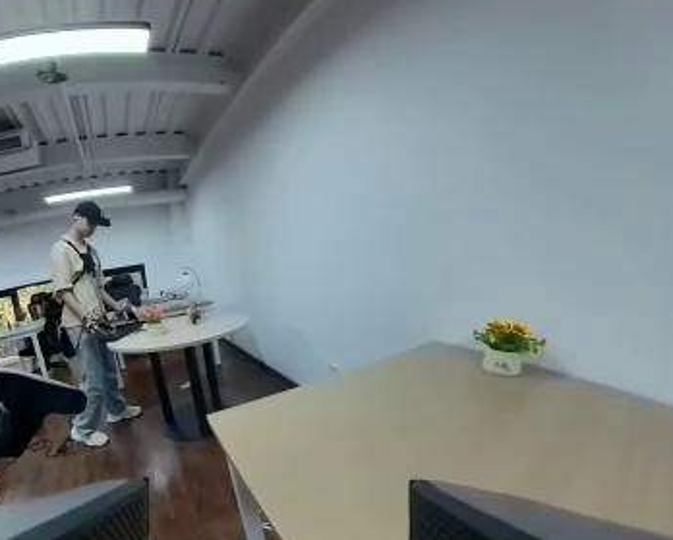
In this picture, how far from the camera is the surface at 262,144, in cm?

254.1

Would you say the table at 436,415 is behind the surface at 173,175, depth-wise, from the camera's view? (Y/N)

N

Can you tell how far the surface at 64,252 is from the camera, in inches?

65.1

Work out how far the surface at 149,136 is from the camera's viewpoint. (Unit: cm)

394.3

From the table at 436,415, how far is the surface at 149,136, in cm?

512.5

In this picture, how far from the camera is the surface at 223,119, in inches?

120.9

